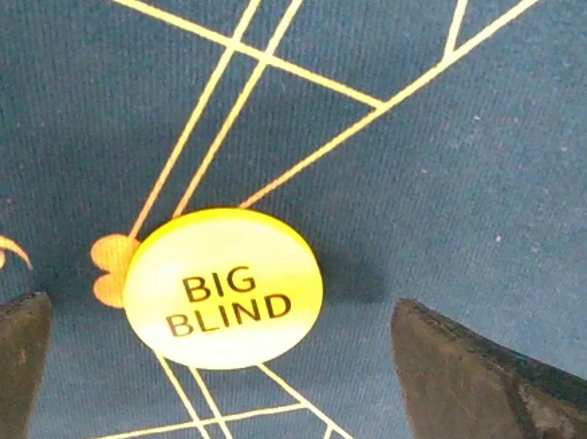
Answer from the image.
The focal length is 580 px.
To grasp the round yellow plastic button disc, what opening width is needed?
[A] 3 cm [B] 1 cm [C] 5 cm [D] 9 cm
C
